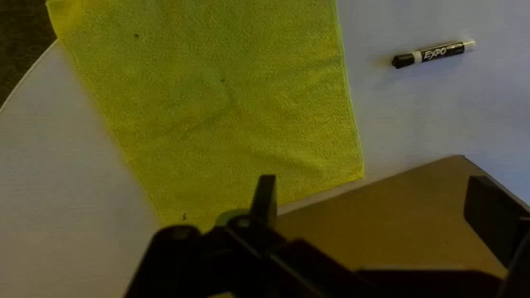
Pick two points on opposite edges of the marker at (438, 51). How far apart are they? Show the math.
Physical size: about 12.7 cm
Endpoints: (392, 63), (475, 43)
Apparent size = sqrt((475 - 392)^2 + (63 - 43)^2) = 85 px
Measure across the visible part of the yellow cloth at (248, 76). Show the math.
Physical size: about 31.3 cm
Endpoints: (106, 121), (341, 47)
Apparent size = sqrt((341 - 106)^2 + (121 - 47)^2) = 246 px
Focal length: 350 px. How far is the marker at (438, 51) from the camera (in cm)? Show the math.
Depth = focal length * physical size / apparent size = 350 * 12.7 / 85 = 52.3 cm
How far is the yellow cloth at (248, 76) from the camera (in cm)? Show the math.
Depth = focal length * physical size / apparent size = 350 * 31.3 / 246 = 44.5 cm
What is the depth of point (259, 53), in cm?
44.6
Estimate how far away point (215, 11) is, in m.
0.41
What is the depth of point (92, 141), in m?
0.45
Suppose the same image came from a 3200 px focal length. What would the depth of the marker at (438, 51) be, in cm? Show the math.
Depth = focal length * physical size / apparent size = 3200 * 12.7 / 85 = 478.1 cm
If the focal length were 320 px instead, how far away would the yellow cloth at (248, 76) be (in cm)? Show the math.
Depth = focal length * physical size / apparent size = 320 * 31.3 / 246 = 40.7 cm
